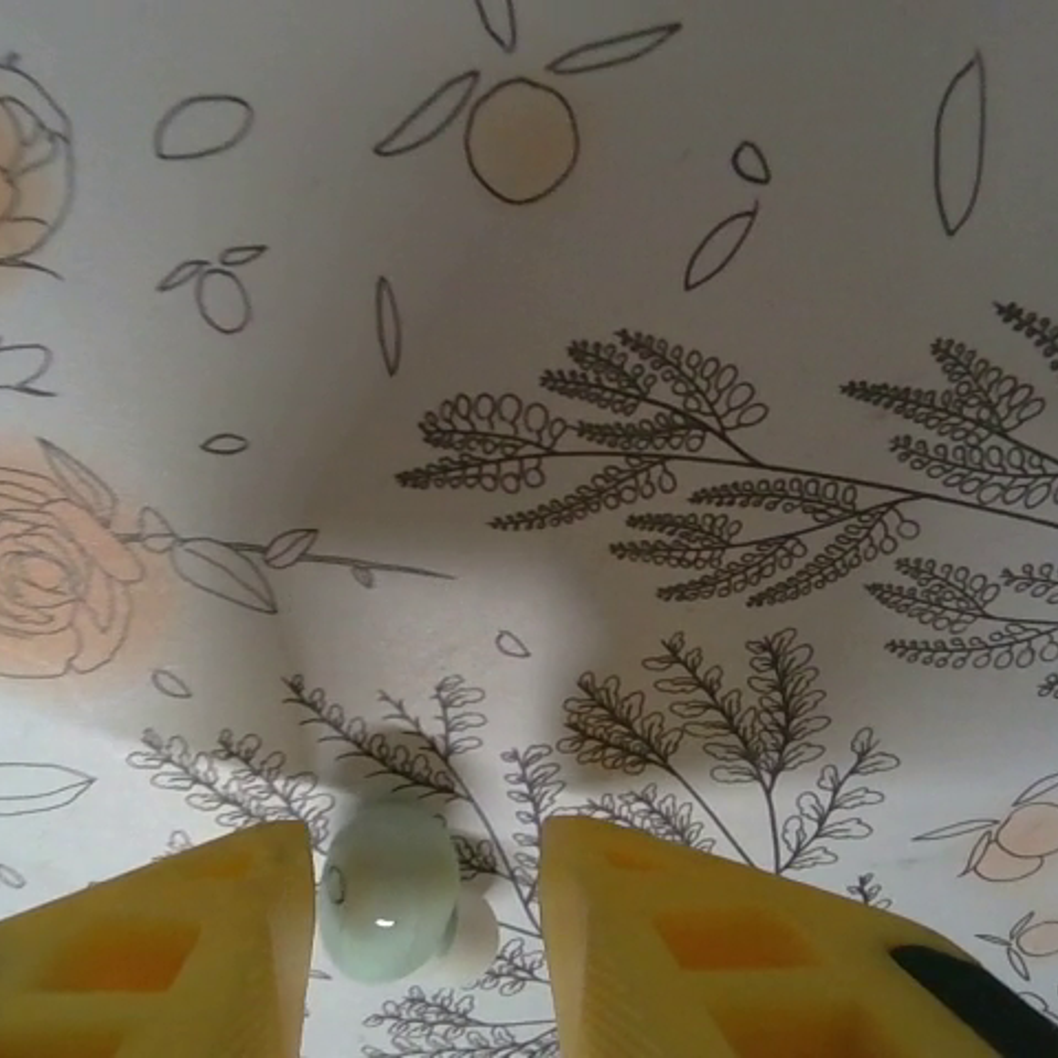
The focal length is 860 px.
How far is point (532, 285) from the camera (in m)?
0.074
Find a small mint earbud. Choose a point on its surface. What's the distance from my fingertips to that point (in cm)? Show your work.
Where the fingertips would meet: at (427, 856), depth ~ 9.3 cm
Small mint earbud: at (391, 889), depth ~ 9.2 cm
Ahead = object depth - fingertip depth = 9.2 - 9.3 = -0.1 cm
Right of the fingertips ~ -0.4 cm
Down from the fingertips ~ 0.3 cm
Distance = sqrt(ahead**2 + right**2 + down**2) = sqrt((-0.1)**2 + (-0.4)**2 + 0.3**2) = 0.5 cm
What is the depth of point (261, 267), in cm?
7.4
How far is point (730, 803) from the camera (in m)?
0.101
